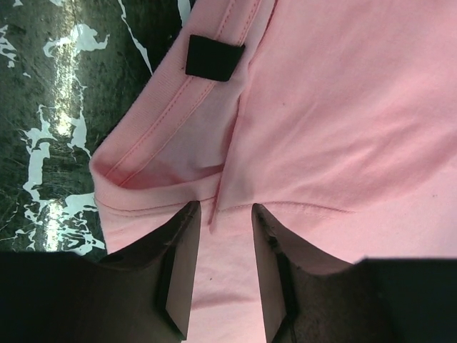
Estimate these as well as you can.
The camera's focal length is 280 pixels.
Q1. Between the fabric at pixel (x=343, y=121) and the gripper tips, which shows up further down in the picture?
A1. the gripper tips

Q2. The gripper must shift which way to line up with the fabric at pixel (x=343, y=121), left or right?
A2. right

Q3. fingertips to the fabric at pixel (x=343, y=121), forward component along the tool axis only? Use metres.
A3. around 0.034 m

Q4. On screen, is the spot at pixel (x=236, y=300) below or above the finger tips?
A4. below

